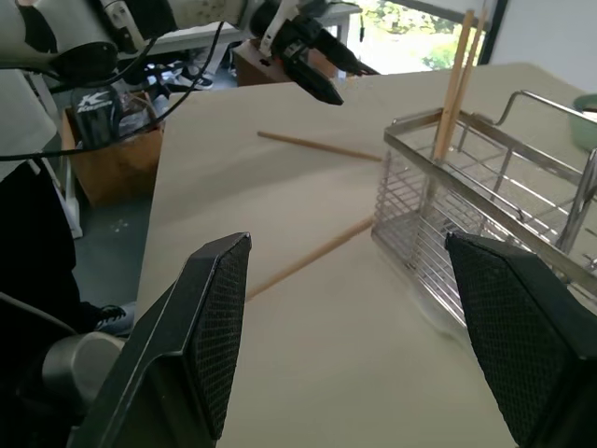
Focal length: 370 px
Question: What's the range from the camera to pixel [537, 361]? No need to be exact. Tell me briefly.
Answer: Roughly 6 centimeters.

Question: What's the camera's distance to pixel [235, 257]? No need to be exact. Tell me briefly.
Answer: About 9 centimeters.

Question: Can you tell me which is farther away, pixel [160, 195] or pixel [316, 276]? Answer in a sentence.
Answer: I think pixel [160, 195].

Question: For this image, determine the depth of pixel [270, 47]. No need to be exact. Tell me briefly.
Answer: 40 centimeters.

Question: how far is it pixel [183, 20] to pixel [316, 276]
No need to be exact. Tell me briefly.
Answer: Around 30 centimeters, point to point.

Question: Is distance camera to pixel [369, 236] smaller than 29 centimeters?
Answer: Nope.

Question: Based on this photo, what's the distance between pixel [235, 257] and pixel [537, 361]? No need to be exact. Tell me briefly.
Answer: 6 centimeters or so.

